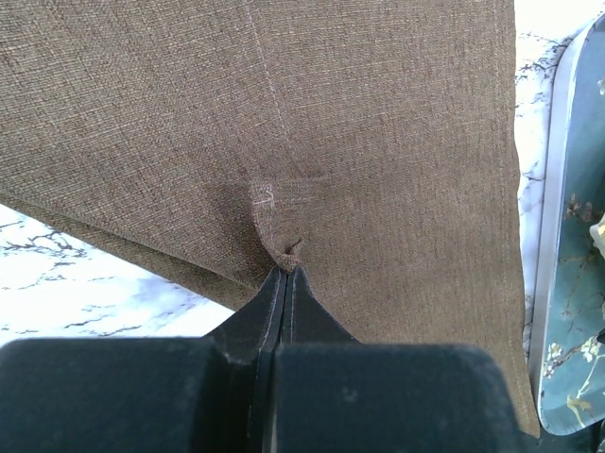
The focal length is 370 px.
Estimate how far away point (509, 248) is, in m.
0.246
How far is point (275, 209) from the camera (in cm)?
17.8
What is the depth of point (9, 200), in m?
0.139
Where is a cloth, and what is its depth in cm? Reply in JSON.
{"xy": [213, 141], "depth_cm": 16.3}
